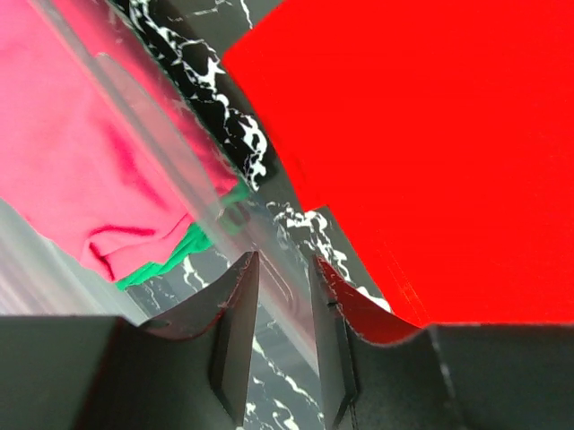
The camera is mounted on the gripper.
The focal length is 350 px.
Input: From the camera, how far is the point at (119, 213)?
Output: About 26.4 cm.
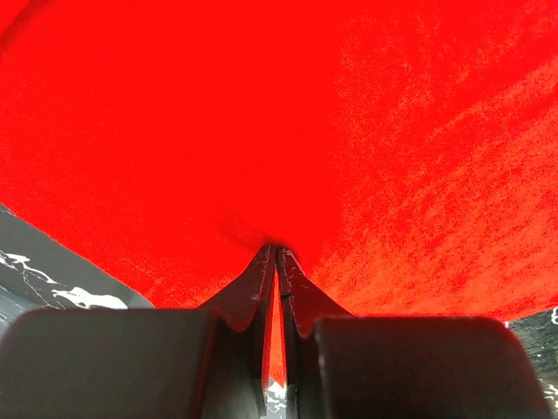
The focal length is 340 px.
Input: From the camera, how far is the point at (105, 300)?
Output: About 18.5 cm.
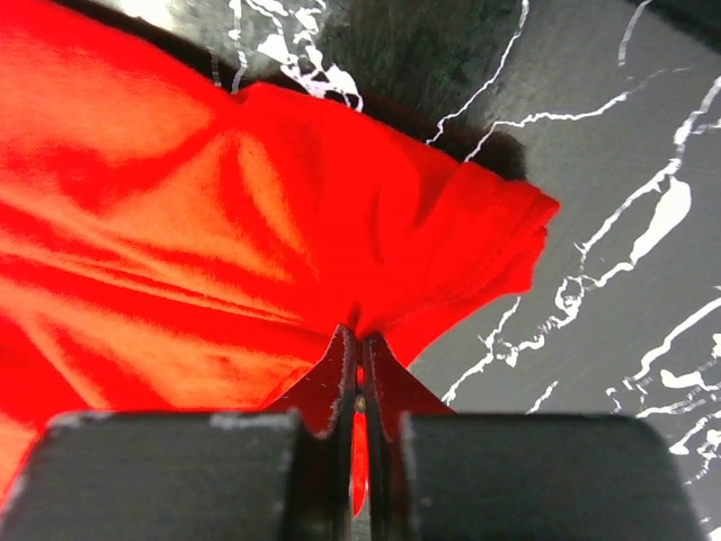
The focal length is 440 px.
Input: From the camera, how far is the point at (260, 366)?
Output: About 15.6 cm.
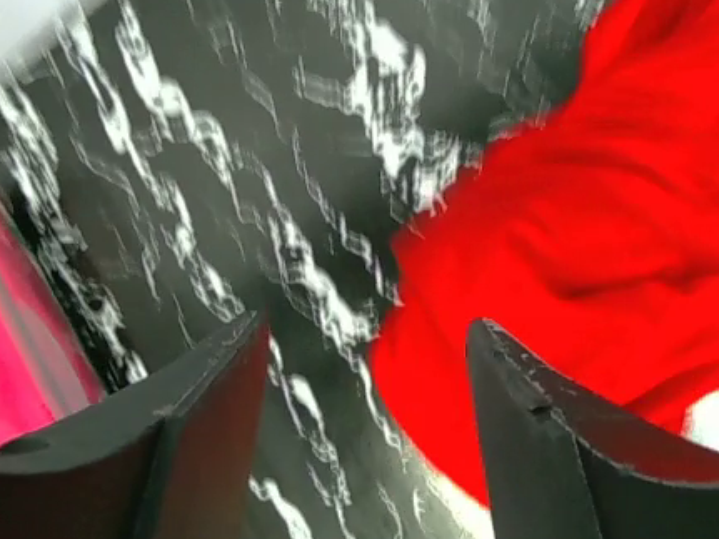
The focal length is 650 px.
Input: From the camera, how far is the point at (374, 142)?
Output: About 43.8 cm.
